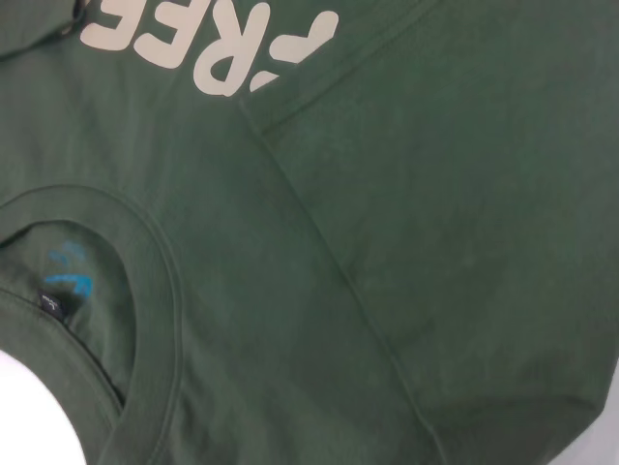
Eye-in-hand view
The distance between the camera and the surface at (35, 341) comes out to 12 inches.
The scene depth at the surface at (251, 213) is 11 inches.
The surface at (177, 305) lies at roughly 11 inches from the camera.
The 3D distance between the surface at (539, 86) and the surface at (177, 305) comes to 7 inches.
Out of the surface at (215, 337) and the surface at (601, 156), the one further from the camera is the surface at (215, 337).
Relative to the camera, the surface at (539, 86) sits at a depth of 9 inches.
